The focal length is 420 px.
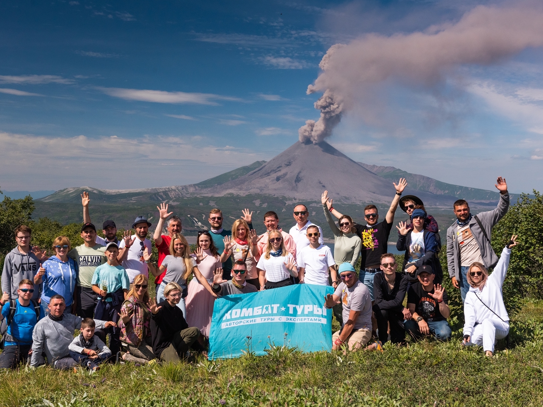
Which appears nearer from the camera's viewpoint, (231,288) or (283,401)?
(283,401)

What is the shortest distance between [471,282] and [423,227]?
1.44 m

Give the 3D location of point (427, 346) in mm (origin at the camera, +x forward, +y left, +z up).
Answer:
(7838, -2899, -2657)

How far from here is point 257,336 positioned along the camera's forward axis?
8185mm

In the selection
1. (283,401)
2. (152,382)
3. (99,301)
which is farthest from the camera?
(99,301)

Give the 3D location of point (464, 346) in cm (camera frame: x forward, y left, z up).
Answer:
(758, -346, -258)

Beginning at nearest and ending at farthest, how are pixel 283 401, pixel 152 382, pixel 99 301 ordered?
1. pixel 283 401
2. pixel 152 382
3. pixel 99 301

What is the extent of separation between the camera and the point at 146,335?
7.68 m

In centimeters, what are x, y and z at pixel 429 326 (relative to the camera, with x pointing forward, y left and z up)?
(836, -312, -244)

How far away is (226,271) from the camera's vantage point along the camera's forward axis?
955cm

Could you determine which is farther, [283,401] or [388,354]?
[388,354]

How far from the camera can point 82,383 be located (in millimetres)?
6663

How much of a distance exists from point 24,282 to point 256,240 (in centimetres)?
457

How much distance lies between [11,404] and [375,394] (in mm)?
5234

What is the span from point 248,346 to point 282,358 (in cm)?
84

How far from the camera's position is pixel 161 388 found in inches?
252

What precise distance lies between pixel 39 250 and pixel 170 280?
291cm

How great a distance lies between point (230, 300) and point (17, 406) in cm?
381

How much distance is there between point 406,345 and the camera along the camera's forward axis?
7.97 m

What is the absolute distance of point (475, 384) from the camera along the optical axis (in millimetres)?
6088

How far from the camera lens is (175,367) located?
6846 millimetres

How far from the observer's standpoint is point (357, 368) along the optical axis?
6.83 meters
